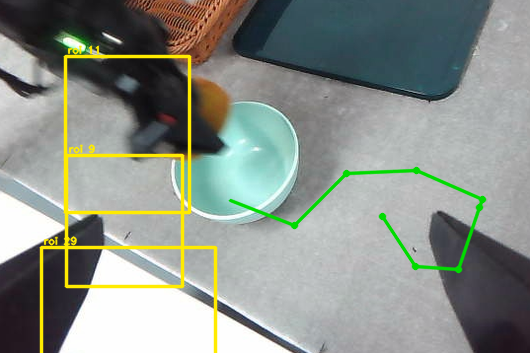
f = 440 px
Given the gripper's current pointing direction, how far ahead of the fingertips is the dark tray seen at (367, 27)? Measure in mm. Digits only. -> 407
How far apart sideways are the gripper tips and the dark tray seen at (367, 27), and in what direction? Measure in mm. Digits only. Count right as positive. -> +115
